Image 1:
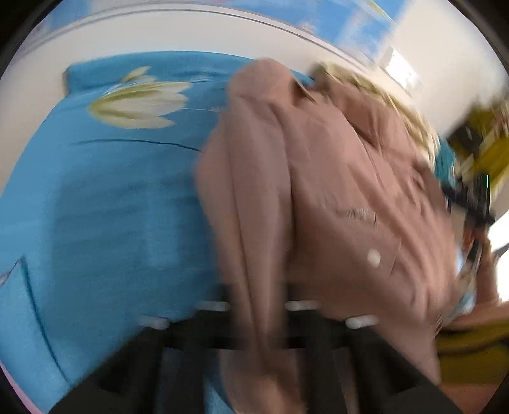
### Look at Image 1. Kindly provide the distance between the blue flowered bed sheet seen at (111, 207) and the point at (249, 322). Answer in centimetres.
around 14.5 cm

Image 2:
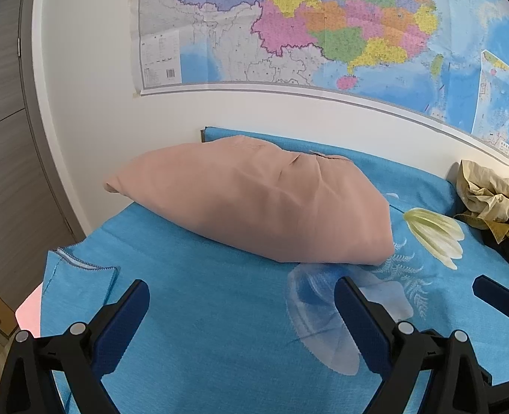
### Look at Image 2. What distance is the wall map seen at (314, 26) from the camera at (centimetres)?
around 31.9 cm

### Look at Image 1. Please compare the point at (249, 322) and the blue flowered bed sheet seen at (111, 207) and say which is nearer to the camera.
the point at (249, 322)

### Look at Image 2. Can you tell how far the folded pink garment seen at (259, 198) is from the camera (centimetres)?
around 27.7 cm

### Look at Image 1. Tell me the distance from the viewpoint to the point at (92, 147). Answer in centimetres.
around 15.7 cm

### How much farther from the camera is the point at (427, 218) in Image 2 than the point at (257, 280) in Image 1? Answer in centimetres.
19.7 cm

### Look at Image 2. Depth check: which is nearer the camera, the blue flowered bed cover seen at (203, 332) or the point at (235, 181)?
the blue flowered bed cover seen at (203, 332)

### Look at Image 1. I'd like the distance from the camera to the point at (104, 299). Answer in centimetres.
around 10.2 cm

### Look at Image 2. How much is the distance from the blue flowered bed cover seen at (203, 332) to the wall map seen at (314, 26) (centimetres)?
around 49.6 cm

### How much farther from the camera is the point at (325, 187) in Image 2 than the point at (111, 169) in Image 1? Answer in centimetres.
11.9 cm

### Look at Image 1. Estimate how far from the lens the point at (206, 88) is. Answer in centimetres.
around 28.7 cm

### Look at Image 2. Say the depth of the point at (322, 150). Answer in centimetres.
around 43.8 cm

